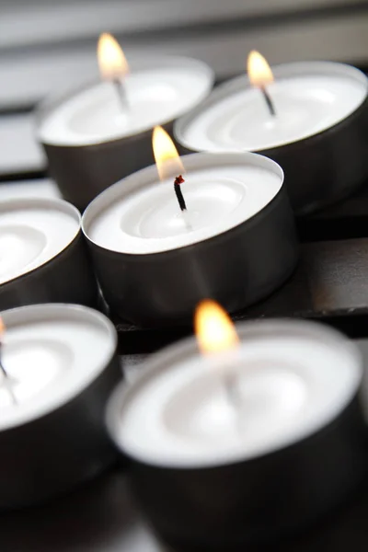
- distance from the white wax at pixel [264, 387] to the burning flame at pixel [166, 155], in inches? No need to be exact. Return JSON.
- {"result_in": 3}
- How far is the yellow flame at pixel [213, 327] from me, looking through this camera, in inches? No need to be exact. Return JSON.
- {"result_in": 9}
